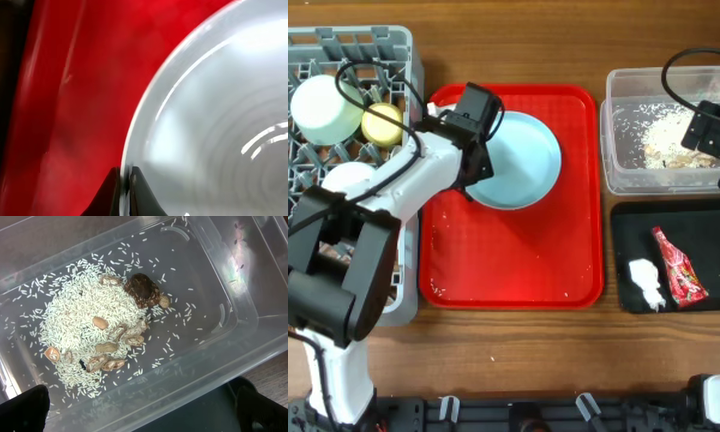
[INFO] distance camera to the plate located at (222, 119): 9.8 centimeters
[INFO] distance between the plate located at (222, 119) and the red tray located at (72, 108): 7.6 centimeters
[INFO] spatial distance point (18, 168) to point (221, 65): 11.2 centimeters
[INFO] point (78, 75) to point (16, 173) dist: 5.9 centimeters
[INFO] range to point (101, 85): 9.9 centimeters
